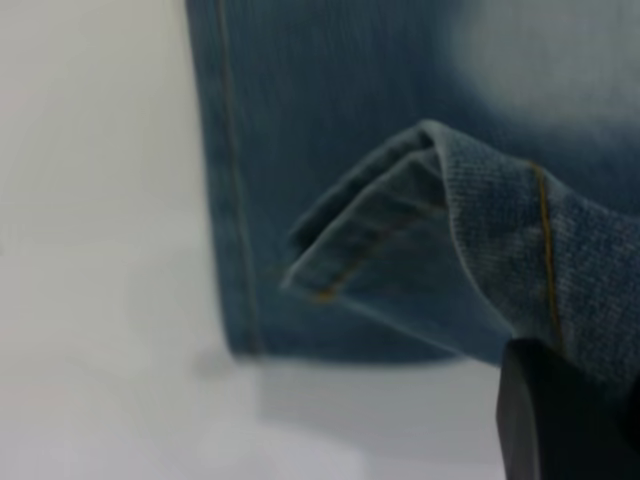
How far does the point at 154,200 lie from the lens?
282mm

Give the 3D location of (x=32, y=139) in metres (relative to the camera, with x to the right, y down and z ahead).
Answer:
(-0.136, -0.049, 0.286)

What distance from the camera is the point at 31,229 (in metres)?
0.281

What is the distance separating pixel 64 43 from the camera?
294 mm

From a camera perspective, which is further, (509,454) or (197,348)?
(197,348)

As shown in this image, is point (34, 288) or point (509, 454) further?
point (34, 288)

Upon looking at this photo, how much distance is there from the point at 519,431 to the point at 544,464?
0.028 meters

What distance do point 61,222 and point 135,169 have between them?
41 millimetres

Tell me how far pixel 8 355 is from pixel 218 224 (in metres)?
0.109

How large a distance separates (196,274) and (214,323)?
2.4 centimetres

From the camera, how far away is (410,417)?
0.855 ft

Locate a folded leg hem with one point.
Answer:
(400, 230)

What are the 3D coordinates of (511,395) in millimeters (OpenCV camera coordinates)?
(36, 29, 119)

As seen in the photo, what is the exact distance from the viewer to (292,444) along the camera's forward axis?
26.1cm

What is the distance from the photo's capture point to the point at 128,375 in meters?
0.270

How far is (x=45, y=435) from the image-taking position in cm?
26.8

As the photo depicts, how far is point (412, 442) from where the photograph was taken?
260mm
